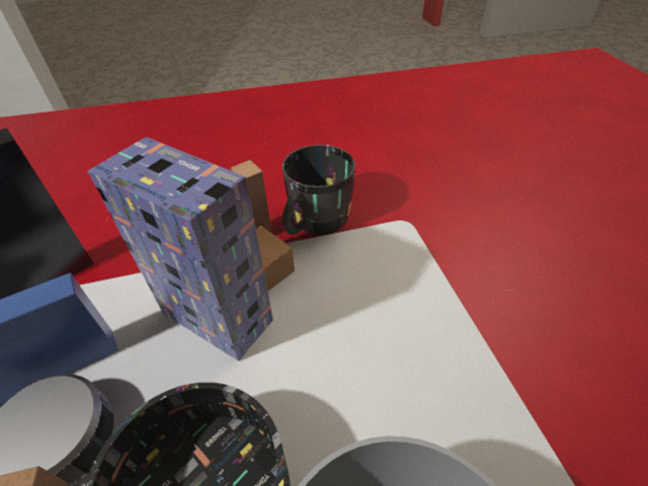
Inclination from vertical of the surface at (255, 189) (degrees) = 0
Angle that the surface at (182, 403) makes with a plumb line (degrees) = 0
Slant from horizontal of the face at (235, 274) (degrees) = 90
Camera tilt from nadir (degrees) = 44
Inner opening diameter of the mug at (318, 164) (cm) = 8
